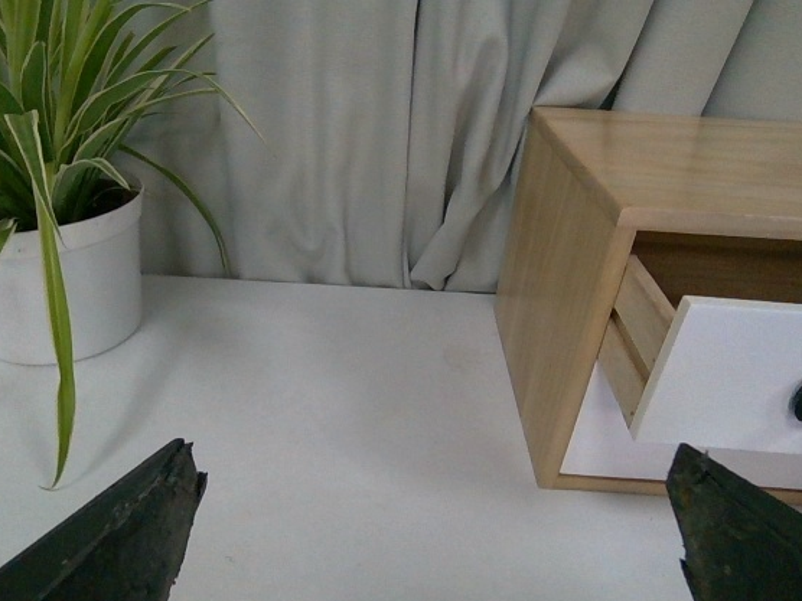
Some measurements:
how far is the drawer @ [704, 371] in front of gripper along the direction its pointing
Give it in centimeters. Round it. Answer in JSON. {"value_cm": 14}
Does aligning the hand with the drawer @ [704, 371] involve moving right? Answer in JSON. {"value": true}
